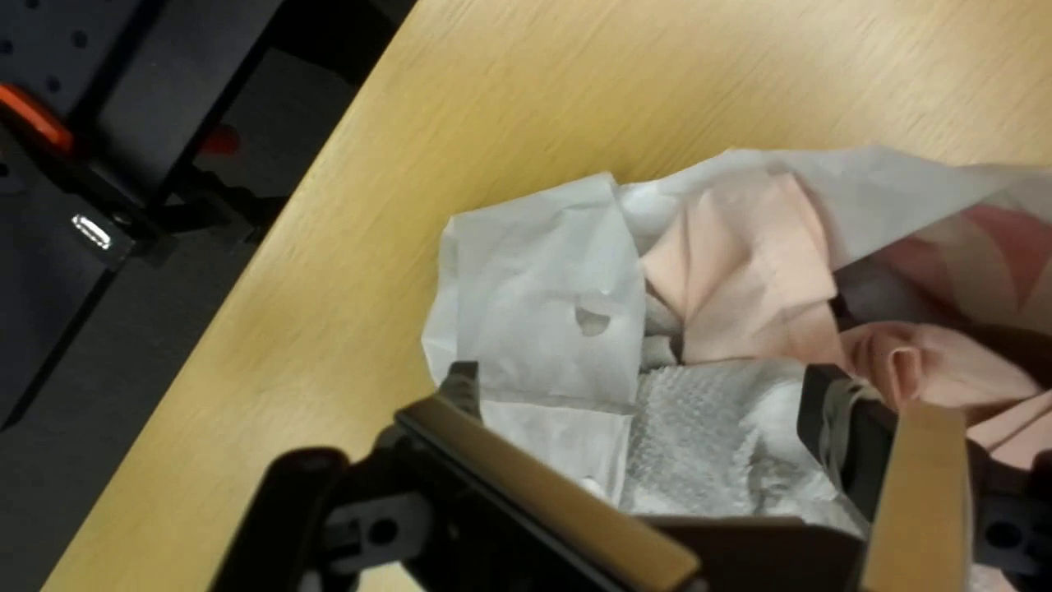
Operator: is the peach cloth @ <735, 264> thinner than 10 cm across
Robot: yes
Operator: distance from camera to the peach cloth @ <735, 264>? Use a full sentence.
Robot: Looking through the camera, the peach cloth @ <735, 264> is about 23.8 cm away.
